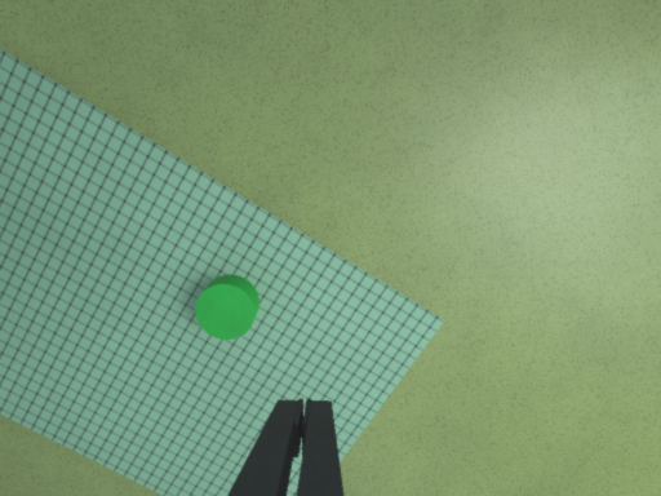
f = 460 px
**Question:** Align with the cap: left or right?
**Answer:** That's left.

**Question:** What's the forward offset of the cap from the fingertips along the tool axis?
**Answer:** Something like 14.8 cm.

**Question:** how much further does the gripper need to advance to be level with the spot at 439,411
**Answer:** 18.8 cm more.

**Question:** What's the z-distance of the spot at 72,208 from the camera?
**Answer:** The spot at 72,208 sits about 29.9 cm away.

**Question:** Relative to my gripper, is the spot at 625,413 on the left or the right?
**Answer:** That's right.

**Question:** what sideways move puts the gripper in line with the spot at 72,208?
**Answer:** 16.3 cm to the left, more or less.

